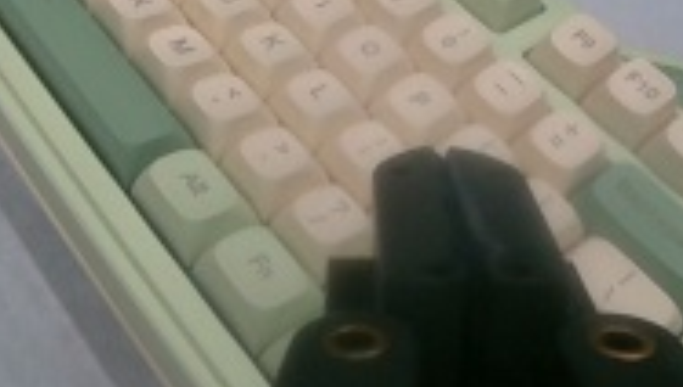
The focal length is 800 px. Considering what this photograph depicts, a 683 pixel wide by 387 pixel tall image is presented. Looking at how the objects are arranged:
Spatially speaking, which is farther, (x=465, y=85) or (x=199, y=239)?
(x=465, y=85)

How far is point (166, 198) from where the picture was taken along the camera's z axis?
0.160m

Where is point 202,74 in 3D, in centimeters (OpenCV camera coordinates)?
(-3.1, -2.7, 18.3)

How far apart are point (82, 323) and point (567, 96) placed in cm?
12.6

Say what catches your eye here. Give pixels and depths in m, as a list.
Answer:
- keys (242, 31): 0.196 m

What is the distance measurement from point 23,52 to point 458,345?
147mm

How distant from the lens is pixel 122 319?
16.7 cm

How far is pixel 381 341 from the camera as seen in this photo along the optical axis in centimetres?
7.4

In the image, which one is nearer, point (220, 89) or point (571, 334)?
point (571, 334)

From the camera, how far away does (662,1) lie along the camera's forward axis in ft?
0.923

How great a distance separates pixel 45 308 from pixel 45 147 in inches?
1.36

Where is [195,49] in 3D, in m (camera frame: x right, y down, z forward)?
(-0.034, -0.034, 0.186)

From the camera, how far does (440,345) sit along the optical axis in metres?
0.082

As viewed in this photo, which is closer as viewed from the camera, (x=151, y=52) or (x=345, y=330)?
(x=345, y=330)

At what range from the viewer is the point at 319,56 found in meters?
0.196

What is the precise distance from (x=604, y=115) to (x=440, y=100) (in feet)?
0.135

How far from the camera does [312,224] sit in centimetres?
15.9

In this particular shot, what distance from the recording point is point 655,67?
0.679 ft
